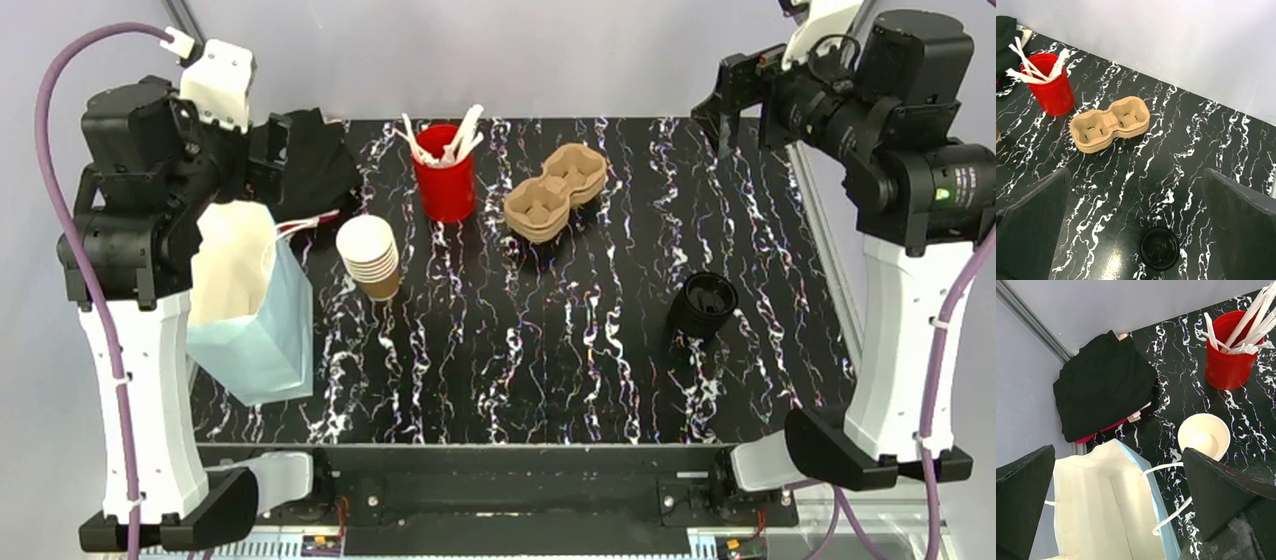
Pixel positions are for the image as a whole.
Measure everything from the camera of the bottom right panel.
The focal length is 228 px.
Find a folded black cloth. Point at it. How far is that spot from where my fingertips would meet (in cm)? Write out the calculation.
Where the fingertips would meet: at (1118, 451), depth ~ 14.9 cm
Folded black cloth: at (1103, 385), depth ~ 61.6 cm
Forward = object depth - fingertip depth = 61.6 - 14.9 = 46.7 cm
Right of the fingertips ~ -4.7 cm
Down from the fingertips ~ -11.9 cm
Distance = sqrt(forward**2 + right**2 + down**2) = sqrt(46.7**2 + (-4.7)**2 + (-11.9)**2) = 48.4 cm
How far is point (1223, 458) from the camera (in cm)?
52.4
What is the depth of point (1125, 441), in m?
0.612
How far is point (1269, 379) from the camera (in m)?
0.545
